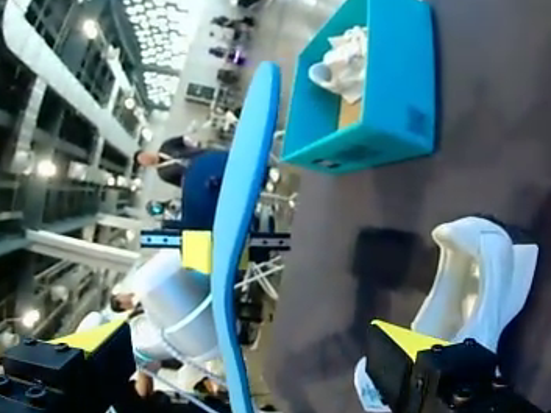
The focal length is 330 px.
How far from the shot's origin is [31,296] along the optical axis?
555.6cm

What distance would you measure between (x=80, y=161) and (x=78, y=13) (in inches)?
137.55

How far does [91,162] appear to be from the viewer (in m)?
6.92

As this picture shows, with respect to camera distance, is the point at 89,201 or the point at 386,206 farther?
the point at 89,201

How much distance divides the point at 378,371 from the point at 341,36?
0.66m

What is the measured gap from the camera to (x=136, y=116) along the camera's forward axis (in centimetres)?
720.8

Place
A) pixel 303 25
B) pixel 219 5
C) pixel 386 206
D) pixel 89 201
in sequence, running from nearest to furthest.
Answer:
pixel 386 206 < pixel 303 25 < pixel 219 5 < pixel 89 201

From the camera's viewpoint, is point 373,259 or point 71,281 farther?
point 71,281

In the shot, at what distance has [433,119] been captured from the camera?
0.47 metres

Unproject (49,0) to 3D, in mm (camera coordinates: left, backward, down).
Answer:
(4022, -4028, -3794)

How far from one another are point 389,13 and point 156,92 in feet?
25.56

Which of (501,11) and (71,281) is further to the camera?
(71,281)

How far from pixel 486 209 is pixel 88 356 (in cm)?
42.8

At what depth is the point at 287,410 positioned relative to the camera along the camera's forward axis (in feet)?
2.45

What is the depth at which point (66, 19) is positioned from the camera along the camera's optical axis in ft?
15.65

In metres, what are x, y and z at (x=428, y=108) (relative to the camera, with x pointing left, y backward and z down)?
(-0.246, -0.469, -0.155)

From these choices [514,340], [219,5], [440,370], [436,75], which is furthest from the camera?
[219,5]

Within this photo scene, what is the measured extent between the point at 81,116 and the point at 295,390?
7.58m

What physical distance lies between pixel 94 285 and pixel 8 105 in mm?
4558

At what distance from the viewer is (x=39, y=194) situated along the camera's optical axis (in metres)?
5.59

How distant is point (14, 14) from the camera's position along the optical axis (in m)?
3.22

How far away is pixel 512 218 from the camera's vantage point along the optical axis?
12.32 inches

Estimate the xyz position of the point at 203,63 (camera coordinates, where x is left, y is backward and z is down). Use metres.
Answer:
(1.578, -6.802, -3.250)
